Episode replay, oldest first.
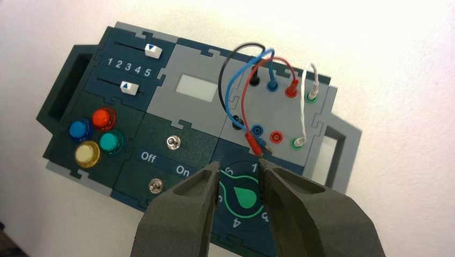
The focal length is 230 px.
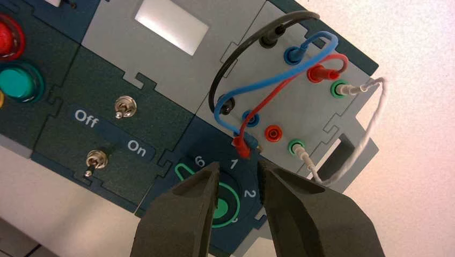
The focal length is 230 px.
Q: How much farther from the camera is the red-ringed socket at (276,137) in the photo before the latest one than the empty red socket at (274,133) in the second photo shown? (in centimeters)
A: 6.9 cm
